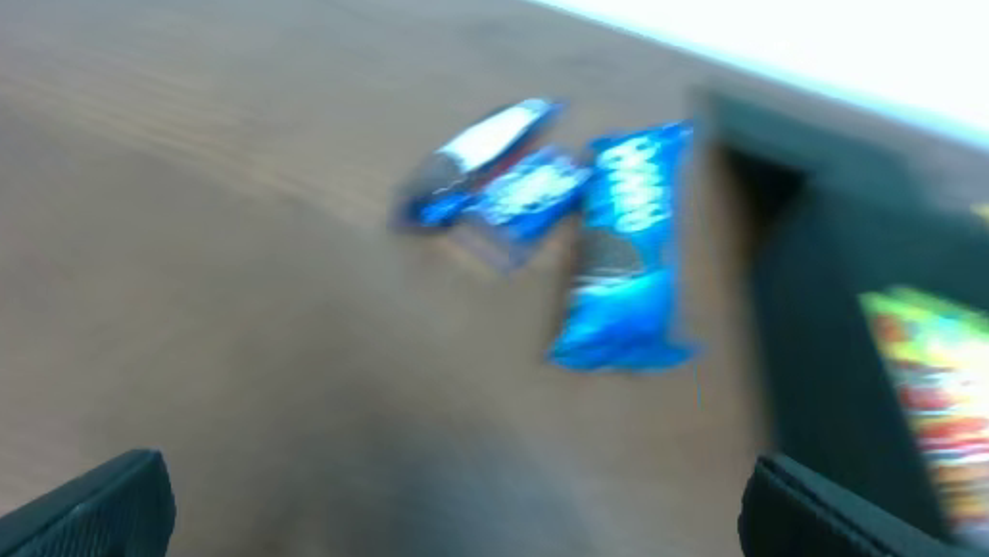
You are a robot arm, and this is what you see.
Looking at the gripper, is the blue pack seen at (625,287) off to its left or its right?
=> right
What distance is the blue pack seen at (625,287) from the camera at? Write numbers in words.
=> twenty-seven centimetres
